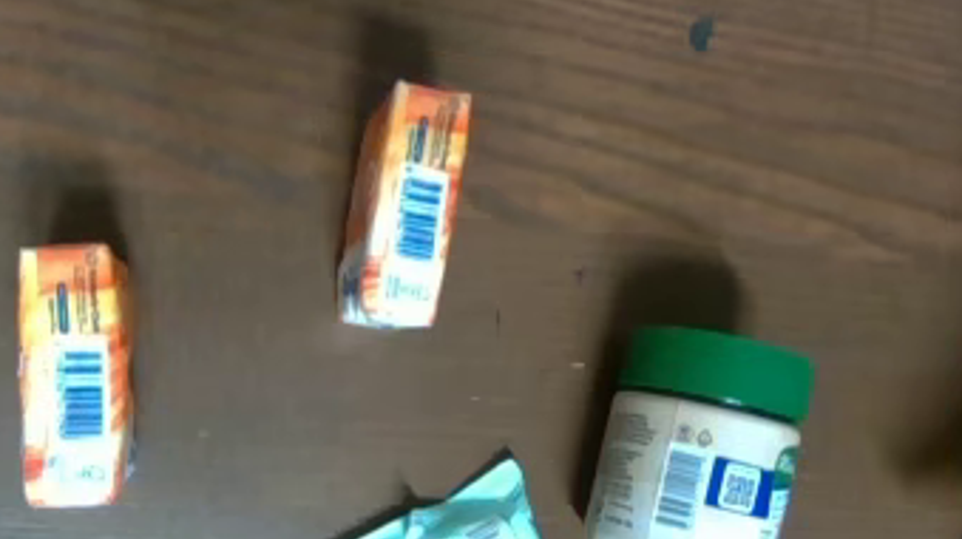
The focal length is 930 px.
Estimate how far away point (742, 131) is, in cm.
37.8
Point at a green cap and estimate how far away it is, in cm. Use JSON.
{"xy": [693, 364], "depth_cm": 31.2}
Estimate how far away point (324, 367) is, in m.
0.333
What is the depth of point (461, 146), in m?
0.290
